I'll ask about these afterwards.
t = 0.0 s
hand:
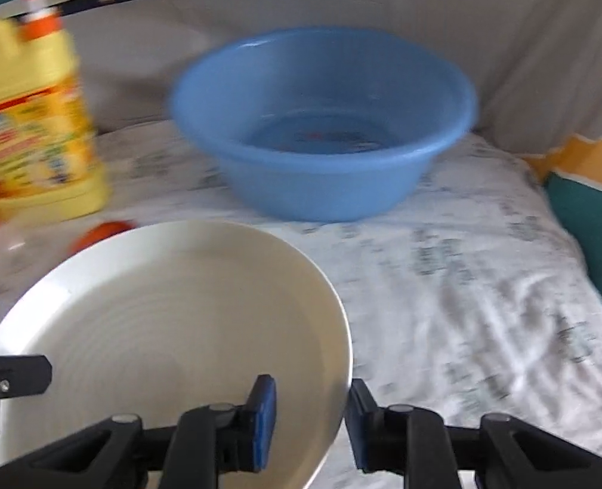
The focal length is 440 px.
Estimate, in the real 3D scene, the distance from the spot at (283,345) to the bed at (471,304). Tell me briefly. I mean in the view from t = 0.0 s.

Close to 0.192 meters.

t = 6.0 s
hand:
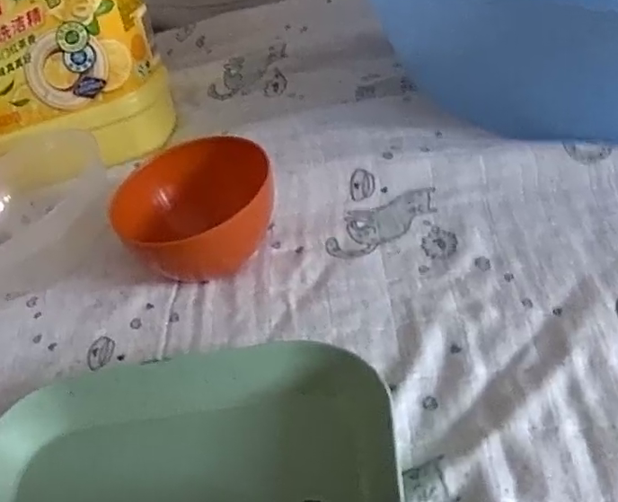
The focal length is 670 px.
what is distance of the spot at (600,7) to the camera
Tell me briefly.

Depth: 0.204 meters.

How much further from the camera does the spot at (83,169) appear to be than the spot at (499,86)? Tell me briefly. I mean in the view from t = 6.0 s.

Roughly 0.047 meters.

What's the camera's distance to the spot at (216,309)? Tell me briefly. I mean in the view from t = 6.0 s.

About 0.251 meters from the camera.

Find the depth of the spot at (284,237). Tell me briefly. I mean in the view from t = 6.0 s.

Looks like 0.276 meters.

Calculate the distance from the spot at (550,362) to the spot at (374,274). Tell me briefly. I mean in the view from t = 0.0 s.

Approximately 0.149 meters.

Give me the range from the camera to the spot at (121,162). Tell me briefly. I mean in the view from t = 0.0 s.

0.474 meters or so.

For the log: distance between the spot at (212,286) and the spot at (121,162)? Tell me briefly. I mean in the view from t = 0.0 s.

Just about 0.339 meters.

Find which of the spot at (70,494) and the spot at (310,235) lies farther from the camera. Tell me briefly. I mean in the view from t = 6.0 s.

My answer is the spot at (310,235).

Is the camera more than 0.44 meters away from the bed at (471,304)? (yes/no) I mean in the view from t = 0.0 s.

No

